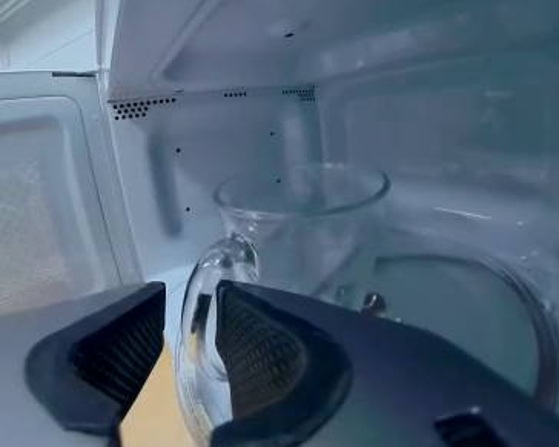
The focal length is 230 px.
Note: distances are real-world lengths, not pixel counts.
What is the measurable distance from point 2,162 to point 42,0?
10.464 ft

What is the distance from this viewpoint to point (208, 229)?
259 millimetres

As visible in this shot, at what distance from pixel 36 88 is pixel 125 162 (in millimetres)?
98

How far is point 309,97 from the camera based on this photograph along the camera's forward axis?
291mm

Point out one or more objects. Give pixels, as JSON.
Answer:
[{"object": "glass turntable", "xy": [481, 317]}, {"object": "clear glass cup", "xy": [304, 215]}]

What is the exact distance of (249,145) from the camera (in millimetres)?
269

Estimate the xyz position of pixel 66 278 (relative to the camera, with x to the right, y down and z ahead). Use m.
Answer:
(-0.174, 0.060, 0.148)

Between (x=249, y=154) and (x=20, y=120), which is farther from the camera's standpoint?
(x=249, y=154)

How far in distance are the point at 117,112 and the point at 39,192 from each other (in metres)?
0.10

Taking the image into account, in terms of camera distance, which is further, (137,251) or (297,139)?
(297,139)

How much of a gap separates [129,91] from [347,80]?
0.26 meters

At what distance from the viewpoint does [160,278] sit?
0.21 meters

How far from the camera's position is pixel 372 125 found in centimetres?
28.8

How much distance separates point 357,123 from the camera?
0.978ft

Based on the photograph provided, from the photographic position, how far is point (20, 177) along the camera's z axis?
0.318 feet

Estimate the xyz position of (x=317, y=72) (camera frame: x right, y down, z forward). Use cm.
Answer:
(5.6, -17.2, 24.9)

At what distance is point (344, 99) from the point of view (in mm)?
289

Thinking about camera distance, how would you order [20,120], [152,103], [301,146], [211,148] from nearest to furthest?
[20,120] → [152,103] → [211,148] → [301,146]
